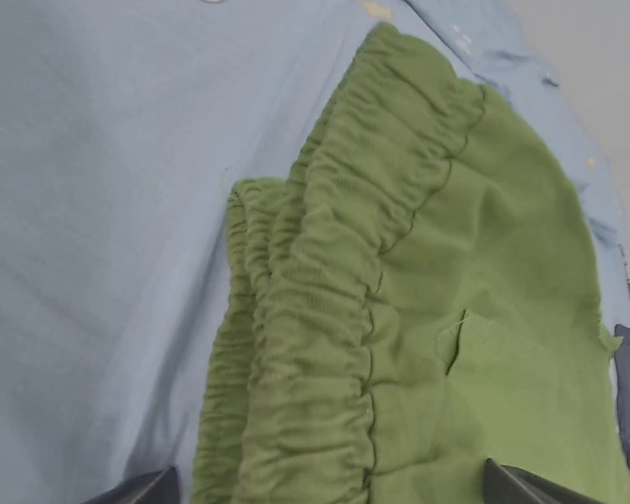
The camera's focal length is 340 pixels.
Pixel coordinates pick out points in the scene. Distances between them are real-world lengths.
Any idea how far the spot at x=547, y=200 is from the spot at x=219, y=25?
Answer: 16cm.
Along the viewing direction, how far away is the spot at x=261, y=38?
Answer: 16cm.
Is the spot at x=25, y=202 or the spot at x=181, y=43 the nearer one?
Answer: The spot at x=25, y=202.
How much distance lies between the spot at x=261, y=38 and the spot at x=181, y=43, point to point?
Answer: 5cm.
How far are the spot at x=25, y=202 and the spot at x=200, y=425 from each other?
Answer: 8cm.
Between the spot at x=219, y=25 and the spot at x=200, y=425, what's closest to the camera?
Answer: The spot at x=200, y=425.
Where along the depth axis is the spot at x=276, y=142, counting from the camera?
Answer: 14cm.
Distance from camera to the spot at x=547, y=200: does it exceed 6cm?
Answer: Yes.
